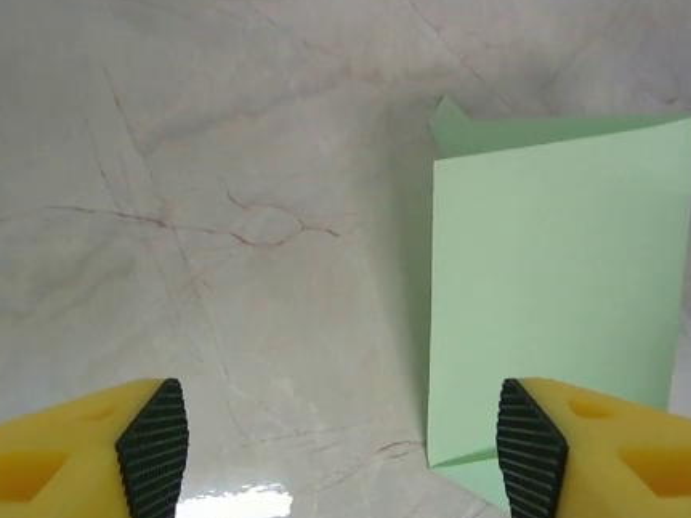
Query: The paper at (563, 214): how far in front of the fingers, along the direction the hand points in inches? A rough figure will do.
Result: approx. 4 in
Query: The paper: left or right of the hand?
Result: right
